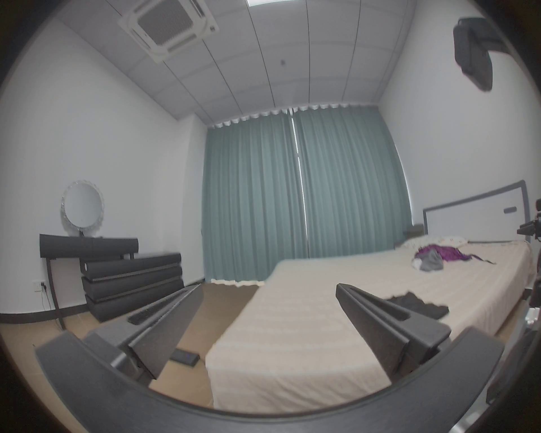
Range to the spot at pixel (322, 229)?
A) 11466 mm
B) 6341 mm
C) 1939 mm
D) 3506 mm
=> C
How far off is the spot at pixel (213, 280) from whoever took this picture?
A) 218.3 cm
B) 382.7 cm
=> A
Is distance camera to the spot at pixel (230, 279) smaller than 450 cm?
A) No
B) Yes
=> B
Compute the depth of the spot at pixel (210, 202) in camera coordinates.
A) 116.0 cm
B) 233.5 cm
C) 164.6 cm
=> B
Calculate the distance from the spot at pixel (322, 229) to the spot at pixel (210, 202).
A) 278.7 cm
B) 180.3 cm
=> B
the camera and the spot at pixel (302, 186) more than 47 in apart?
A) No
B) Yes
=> B
